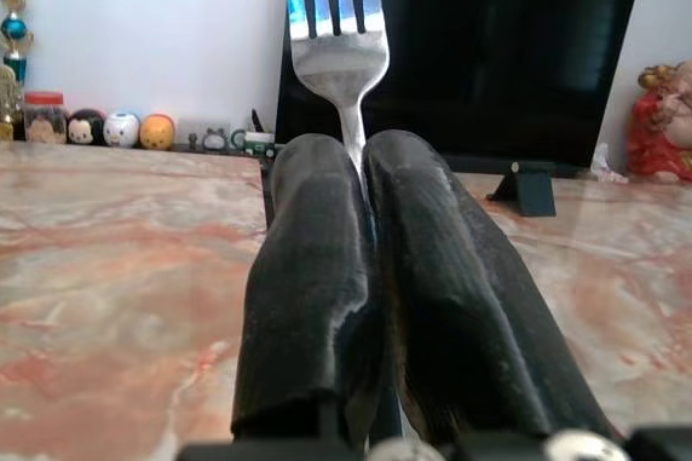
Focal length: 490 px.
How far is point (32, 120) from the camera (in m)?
1.349
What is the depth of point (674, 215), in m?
0.823
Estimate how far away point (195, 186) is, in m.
0.725
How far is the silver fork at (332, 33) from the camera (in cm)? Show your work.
Physical size ~ 2.4 cm
Edges: (290, 40), (384, 26)
Size in pixels = sqrt((384 - 290)**2 + (40 - 26)**2) = 95 px
Distance = focal length * physical size / size in pixels = 490 * 2.4 / 95 = 12.4 cm
